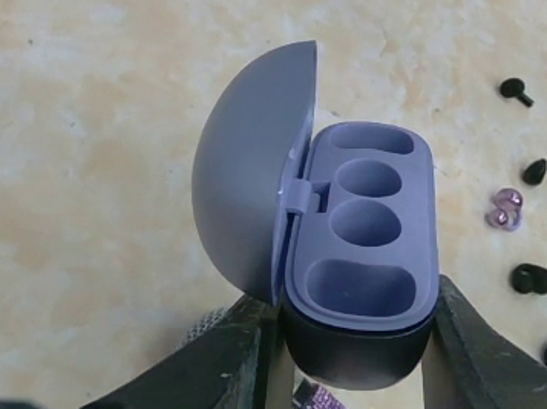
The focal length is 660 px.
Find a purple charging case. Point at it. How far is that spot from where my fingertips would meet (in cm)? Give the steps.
Where the fingertips would meet: at (355, 291), depth ~ 14.9 cm
Purple charging case: at (314, 209), depth ~ 12.3 cm
Ahead = object depth - fingertip depth = 12.3 - 14.9 = -2.6 cm
Right of the fingertips ~ -0.7 cm
Down from the fingertips ~ -1.9 cm
Straight-line distance = sqrt(ahead**2 + right**2 + down**2) = sqrt((-2.6)**2 + (-0.7)**2 + (-1.9)**2) = 3.3 cm
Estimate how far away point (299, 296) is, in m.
0.110
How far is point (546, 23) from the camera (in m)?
0.583
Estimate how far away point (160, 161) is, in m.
0.357
